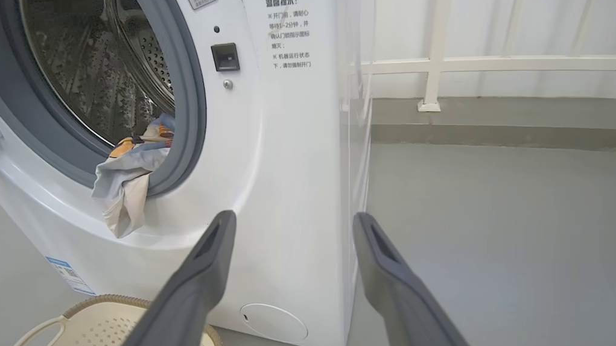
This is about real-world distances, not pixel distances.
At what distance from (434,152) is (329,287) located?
0.70m

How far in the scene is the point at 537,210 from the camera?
2.273ft

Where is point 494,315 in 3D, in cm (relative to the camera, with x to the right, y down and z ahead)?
(31.2, 23.9, 50.5)

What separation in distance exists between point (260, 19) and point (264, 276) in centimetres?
29.9

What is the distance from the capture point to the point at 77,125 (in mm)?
427

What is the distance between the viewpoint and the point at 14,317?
0.56 meters

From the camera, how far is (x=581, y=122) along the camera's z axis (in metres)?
0.85

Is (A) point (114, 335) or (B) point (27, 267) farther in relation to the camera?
(B) point (27, 267)

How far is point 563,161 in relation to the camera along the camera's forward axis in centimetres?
82.2

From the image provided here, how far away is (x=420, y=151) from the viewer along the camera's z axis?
36.98 inches

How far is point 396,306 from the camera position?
0.227 feet

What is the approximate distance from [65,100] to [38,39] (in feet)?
0.30

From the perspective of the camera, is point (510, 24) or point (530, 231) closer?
point (530, 231)

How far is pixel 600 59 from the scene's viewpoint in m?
0.81

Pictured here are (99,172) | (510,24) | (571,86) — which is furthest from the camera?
(571,86)

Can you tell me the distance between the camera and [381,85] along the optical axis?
1045mm

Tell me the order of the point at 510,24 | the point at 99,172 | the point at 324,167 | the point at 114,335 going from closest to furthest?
the point at 324,167 → the point at 99,172 → the point at 114,335 → the point at 510,24

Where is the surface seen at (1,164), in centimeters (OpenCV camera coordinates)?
(-46.0, -1.2, 39.1)

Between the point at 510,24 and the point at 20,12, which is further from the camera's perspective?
the point at 510,24

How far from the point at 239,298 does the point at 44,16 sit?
0.51 m

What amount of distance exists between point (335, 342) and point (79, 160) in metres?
0.45

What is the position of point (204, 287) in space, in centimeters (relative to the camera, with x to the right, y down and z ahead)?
(-2.5, 2.8, 7.1)

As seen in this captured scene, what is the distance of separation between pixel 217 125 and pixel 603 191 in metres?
0.90
